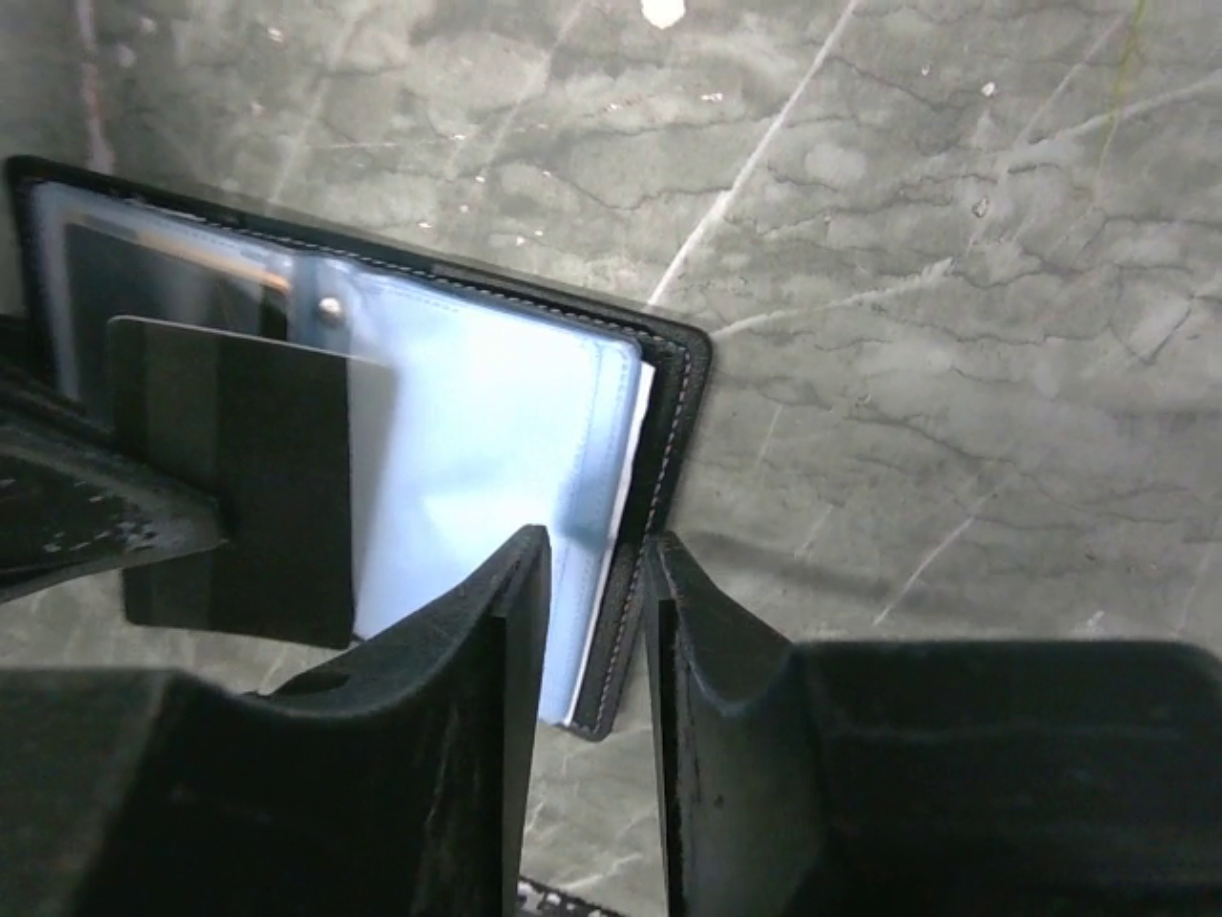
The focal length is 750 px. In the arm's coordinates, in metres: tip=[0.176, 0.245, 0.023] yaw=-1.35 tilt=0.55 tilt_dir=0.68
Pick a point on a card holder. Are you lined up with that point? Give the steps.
Card holder: pixel (608, 377)
Going straight down, the gripper lands at: (620, 519)
Error right in the picture ≈ -0.002 m
Error up in the picture ≈ 0.030 m
Picture right, in the arm's axes = (cos(yaw), sin(yaw)) = (cos(-1.35), sin(-1.35)) = (0.219, -0.976)
Picture up, in the arm's axes = (-sin(yaw), cos(yaw)) = (0.976, 0.219)
Move = error right * picture right + error up * picture up = -0.002 * (0.219, -0.976) + 0.030 * (0.976, 0.219) = (0.029, 0.009) m
New position = tip + move = (0.176, 0.245) + (0.029, 0.009) = (0.205, 0.254) m
Distance to move = sqrt(0.029^2 + 0.009^2) = 0.030 m
Lined up (within 0.02 m)? 0.030 >= 0.02, so no
